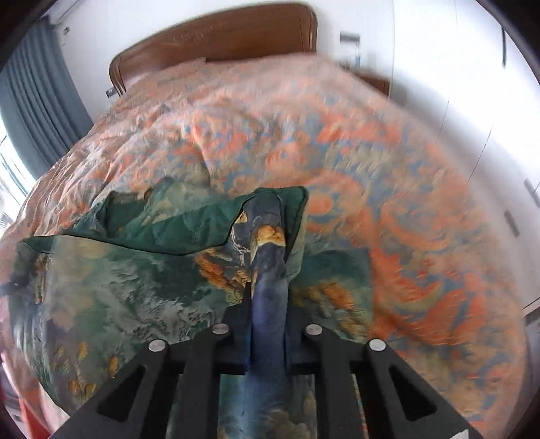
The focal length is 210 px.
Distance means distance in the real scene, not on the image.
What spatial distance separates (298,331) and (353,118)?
1.349ft

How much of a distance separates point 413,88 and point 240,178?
178.5cm

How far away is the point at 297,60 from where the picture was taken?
2.915 feet

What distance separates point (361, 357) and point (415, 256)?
0.18 m

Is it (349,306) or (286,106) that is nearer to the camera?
(349,306)

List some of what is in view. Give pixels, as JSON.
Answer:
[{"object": "brown headboard", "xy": [216, 37]}, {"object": "grey curtain", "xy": [37, 101]}]

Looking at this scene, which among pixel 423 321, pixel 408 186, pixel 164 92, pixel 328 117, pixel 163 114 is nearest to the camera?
pixel 423 321

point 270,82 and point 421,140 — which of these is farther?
point 270,82

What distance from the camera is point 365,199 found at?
0.746 ft

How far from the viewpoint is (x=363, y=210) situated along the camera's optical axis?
217 mm

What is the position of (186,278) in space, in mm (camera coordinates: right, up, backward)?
(-74, -43, -180)

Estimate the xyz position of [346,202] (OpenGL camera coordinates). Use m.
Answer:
(0.091, 0.034, -0.222)

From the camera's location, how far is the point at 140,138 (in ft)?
1.48

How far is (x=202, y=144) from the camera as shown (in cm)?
34.8

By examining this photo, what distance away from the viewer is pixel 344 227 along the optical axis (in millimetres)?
203

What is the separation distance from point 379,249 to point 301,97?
446 mm

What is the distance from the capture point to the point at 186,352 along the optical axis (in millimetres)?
64

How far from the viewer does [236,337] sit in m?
0.07
